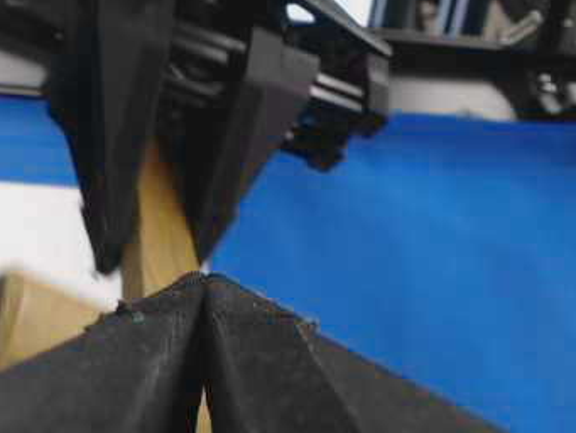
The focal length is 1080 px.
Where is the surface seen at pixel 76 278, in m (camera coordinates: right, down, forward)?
(-0.116, 0.034, 0.587)

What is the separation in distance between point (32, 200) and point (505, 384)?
0.55 meters

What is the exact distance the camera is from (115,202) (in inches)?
10.19

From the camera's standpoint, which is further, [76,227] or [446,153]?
[446,153]

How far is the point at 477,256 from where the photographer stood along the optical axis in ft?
2.18

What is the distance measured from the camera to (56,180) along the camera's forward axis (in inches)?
26.60

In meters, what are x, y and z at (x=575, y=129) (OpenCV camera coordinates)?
(0.208, -0.063, 0.806)

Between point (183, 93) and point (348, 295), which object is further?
point (348, 295)

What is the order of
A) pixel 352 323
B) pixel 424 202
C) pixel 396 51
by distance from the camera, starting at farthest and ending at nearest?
pixel 396 51
pixel 424 202
pixel 352 323

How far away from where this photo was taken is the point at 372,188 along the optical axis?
721 mm

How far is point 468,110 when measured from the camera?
85.0 cm

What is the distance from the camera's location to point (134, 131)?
0.26 meters

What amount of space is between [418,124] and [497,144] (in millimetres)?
60

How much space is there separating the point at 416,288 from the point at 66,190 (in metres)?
0.22

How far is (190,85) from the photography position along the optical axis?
0.29m

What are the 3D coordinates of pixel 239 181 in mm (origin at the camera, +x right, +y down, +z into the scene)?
(-13, -9, 279)

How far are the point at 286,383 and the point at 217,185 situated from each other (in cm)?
19.5

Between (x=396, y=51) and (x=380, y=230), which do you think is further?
(x=396, y=51)

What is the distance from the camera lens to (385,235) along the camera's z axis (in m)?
0.67

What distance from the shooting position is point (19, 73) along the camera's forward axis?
2.616ft

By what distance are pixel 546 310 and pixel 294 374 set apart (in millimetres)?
562

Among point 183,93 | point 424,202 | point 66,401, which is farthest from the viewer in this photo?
point 424,202
